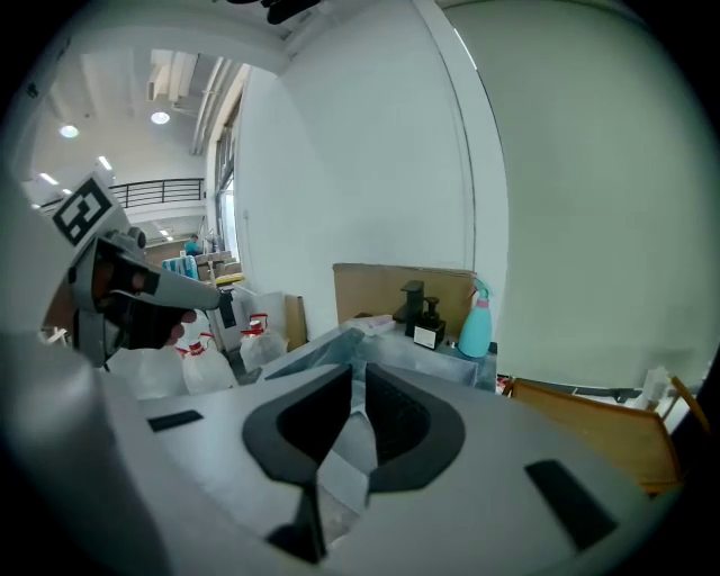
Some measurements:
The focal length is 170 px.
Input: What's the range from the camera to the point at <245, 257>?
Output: 170.3 centimeters
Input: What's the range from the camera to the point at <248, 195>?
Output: 144.0 centimeters
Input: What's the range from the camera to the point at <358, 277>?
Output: 72.5 centimeters
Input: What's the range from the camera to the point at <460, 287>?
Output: 46.5 centimeters
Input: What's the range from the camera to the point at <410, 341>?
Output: 48.5 centimeters
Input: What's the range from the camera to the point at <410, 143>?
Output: 48.0 centimeters
